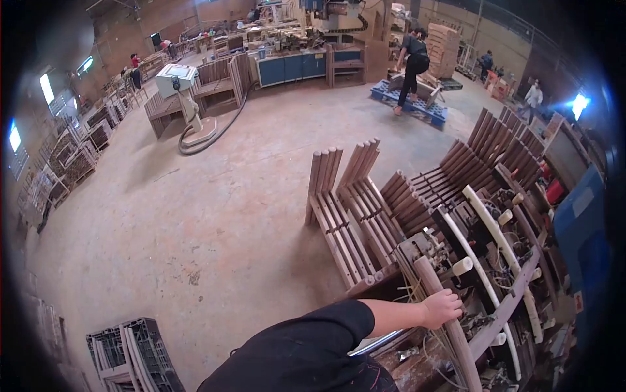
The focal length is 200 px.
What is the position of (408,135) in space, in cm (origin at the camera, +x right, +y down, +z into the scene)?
(107.6, -69.7, 202.9)

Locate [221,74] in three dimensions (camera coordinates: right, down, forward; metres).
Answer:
(-1.360, -1.815, 2.361)

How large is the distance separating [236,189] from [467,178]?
1.841 meters

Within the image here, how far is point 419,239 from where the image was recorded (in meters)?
0.658

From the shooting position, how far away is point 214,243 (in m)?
1.413

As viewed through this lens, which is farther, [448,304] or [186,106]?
[186,106]

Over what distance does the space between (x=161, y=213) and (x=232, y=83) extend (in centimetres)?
188.8

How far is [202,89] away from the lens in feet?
7.213

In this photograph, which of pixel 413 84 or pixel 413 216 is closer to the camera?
pixel 413 216

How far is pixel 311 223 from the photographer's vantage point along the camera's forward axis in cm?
145.4

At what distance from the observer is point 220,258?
1.356 meters

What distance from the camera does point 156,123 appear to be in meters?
2.037

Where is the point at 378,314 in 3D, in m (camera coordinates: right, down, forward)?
(0.123, 0.220, 0.315)

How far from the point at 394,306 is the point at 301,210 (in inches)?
50.63

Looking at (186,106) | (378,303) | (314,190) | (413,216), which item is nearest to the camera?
(378,303)

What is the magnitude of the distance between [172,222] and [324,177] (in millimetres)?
1396

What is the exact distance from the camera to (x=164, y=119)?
221.7cm

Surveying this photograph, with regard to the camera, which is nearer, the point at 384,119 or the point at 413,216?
the point at 413,216

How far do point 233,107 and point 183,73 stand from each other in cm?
138.0

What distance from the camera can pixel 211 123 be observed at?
2155 mm

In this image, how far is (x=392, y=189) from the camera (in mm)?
1126

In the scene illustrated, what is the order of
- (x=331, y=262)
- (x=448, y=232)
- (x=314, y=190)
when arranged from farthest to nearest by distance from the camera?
(x=331, y=262), (x=314, y=190), (x=448, y=232)

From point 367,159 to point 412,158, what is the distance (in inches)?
41.45
